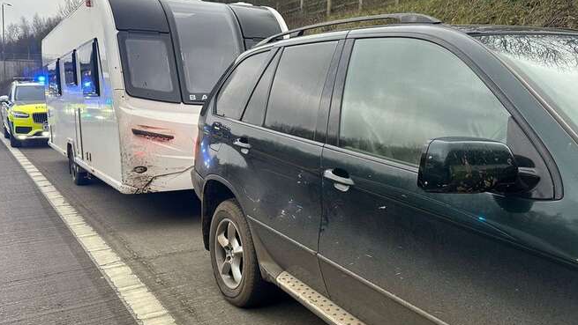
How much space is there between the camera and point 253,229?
3468mm

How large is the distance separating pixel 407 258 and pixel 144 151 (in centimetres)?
437

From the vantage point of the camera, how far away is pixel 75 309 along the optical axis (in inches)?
148

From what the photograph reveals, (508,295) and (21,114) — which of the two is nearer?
(508,295)

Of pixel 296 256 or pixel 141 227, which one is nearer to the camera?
pixel 296 256

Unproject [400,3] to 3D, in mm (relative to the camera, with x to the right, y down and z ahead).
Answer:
(3484, -4984, 16580)

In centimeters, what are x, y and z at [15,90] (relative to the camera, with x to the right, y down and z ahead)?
(-835, -221, 1578)

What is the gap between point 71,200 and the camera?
24.8 feet

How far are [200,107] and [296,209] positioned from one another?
3.65 m

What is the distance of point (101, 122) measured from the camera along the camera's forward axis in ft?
21.9

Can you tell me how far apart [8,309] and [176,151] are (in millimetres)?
2669

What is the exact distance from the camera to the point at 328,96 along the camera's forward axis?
9.39 ft

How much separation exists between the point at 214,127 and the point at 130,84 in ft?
7.87

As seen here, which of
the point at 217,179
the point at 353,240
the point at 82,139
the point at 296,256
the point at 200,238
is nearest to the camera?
the point at 353,240

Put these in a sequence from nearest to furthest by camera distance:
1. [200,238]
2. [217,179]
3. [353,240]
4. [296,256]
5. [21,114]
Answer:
[353,240] → [296,256] → [217,179] → [200,238] → [21,114]

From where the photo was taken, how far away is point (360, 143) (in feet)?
8.45

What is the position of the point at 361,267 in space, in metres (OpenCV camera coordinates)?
(0.34, 0.49, 2.47)

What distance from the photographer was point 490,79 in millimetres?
2072

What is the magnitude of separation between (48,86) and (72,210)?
16.3 ft

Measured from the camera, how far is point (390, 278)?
229cm

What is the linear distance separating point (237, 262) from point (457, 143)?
2.36 metres

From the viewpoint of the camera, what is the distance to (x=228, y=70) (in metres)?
4.31

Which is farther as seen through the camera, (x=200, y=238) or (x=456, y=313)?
(x=200, y=238)
